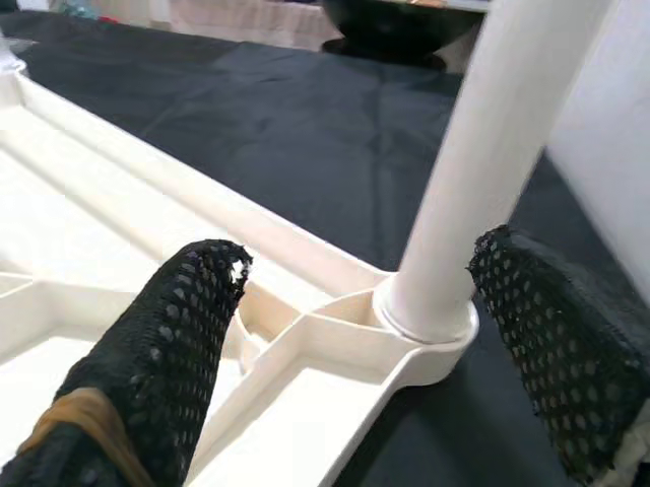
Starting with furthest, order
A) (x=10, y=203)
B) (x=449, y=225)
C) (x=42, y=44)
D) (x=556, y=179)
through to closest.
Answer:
(x=42, y=44) > (x=556, y=179) > (x=10, y=203) > (x=449, y=225)

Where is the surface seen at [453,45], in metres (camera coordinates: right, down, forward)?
(0.252, -0.381, 0.816)

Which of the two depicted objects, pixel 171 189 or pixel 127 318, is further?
pixel 171 189

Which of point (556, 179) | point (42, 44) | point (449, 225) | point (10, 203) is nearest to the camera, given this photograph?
point (449, 225)

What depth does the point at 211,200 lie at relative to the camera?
0.957ft

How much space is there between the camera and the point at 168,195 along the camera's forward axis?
12.39 inches

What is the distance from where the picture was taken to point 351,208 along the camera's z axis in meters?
0.337

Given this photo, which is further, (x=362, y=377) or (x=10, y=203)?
(x=10, y=203)

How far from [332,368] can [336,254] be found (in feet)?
0.233

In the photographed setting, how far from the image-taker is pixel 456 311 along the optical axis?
199 millimetres

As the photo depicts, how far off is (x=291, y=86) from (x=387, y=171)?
25.3 cm

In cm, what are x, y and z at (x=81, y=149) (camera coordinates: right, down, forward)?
(-21.4, -7.4, 35.2)

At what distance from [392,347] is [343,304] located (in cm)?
3.3

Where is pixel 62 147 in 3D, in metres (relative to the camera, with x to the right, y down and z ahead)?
(-0.232, -0.076, 0.354)

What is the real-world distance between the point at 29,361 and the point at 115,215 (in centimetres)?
13.1

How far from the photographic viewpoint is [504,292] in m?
0.087

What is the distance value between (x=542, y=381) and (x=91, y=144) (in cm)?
39.0

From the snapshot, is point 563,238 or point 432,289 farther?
point 563,238

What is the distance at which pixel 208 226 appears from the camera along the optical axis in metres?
0.293

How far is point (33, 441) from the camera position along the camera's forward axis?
2.16 inches

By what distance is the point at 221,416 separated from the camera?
0.172 meters

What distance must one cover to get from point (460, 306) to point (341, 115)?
0.360 meters

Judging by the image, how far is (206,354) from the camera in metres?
0.076
